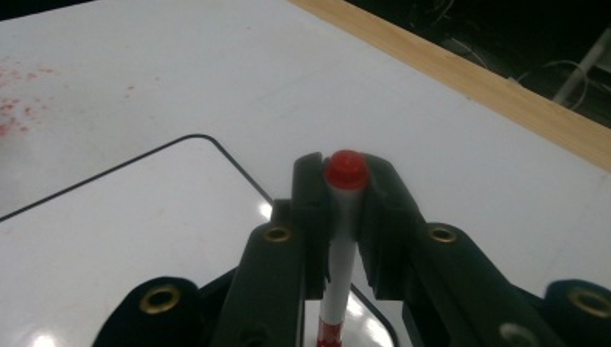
[INFO] depth reading for the red cap near (347,171): 8.8 cm
[INFO] distance from camera to the spot at (512,44): 150.2 cm
[INFO] viewer distance to the spot at (62,138): 25.1 cm
